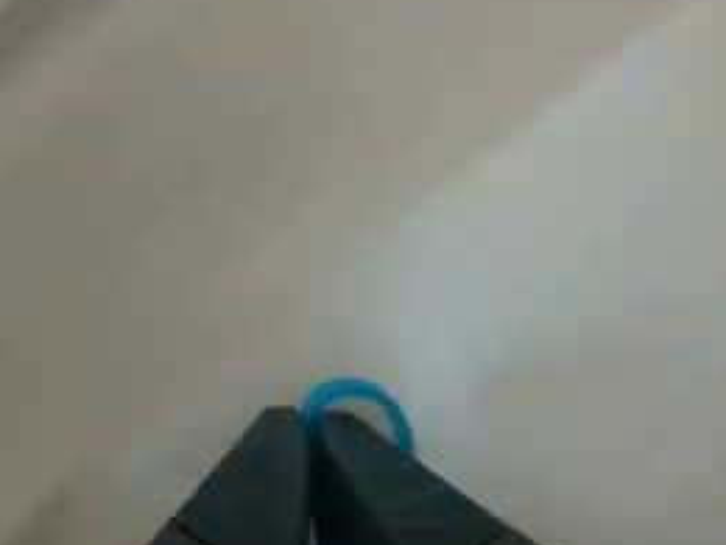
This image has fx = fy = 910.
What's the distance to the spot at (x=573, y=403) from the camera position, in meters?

Maybe 0.122 meters.

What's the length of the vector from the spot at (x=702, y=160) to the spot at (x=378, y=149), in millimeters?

The distance is about 43 millimeters.

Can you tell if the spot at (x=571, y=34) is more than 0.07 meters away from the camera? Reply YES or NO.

YES

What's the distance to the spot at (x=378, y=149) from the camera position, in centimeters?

The depth is 11.7 centimeters.

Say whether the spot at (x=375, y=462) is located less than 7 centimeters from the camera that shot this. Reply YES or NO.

NO

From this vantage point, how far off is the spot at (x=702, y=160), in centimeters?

Its depth is about 12.6 centimeters.

